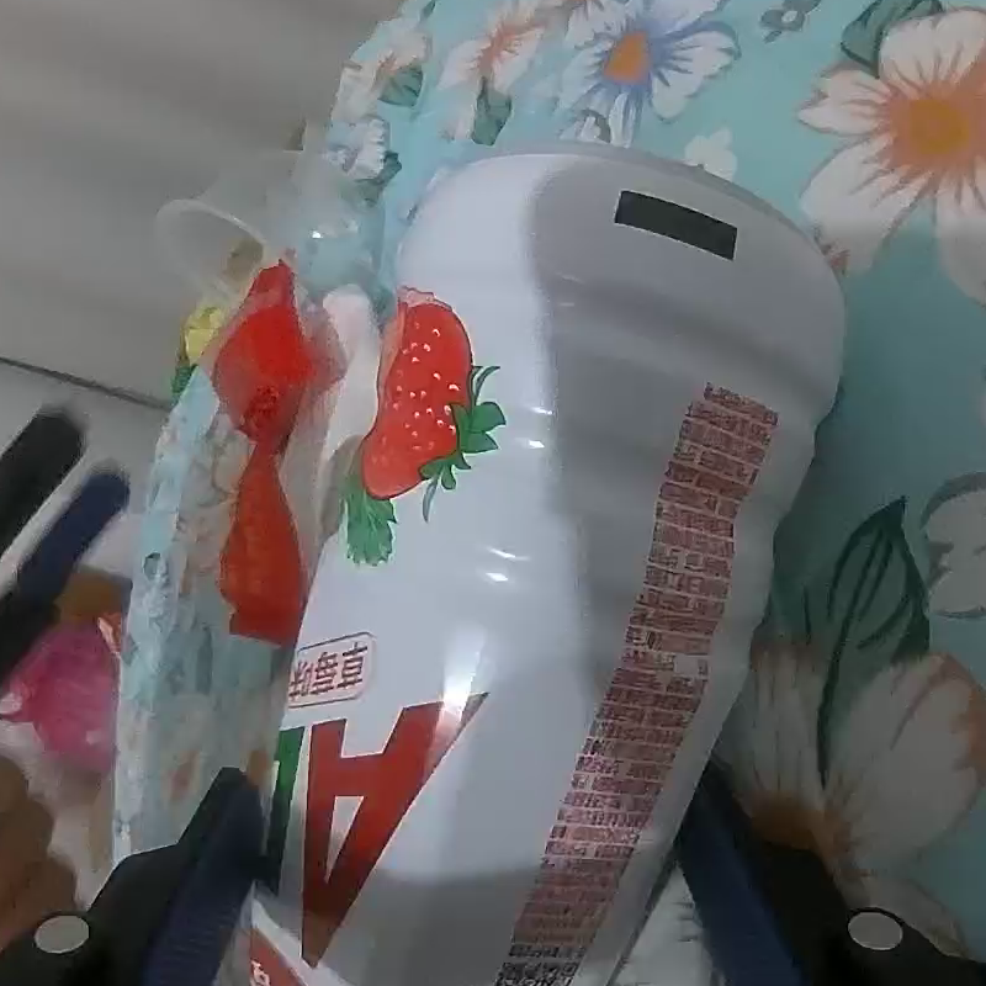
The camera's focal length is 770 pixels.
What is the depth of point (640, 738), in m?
0.09
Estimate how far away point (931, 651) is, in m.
0.10
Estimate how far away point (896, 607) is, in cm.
10.2
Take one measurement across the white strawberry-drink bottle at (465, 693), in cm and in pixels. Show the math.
Physical size ≈ 5.9 cm
Opposite edges: (294, 648), (706, 758)
Size in pixels = √((706 - 294)² + (758 - 648)²) = 426 px
